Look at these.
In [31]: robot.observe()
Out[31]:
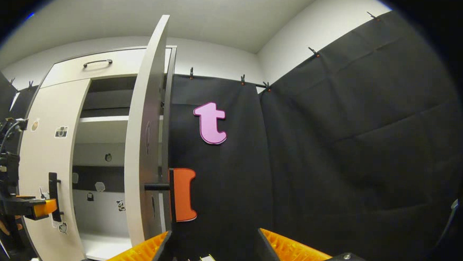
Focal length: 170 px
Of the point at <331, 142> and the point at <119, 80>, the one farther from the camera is the point at <331, 142>.
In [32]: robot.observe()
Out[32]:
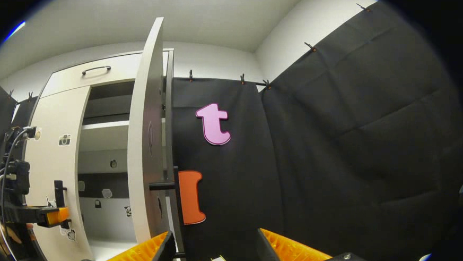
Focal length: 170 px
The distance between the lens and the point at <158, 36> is 0.248 meters.
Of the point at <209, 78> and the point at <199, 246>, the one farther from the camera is the point at <209, 78>.
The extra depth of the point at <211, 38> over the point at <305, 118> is 1.003 meters.
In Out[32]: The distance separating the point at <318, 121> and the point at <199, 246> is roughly 0.893 meters.
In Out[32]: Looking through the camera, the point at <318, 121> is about 0.716 meters away.
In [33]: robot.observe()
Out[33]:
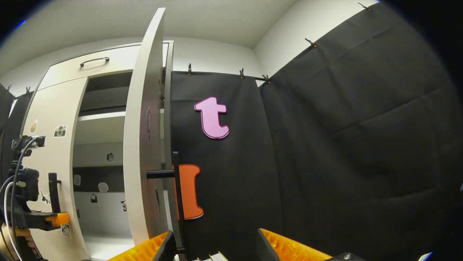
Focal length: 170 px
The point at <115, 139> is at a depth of 0.550 meters.
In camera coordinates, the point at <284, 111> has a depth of 0.936 meters.
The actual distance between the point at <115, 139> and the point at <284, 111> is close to 0.860 meters.
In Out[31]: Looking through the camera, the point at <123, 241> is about 0.399 meters away.
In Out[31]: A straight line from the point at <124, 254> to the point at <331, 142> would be 0.758 meters long.
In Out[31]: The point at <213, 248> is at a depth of 0.652 meters.
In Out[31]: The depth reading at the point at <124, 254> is 0.067 meters.
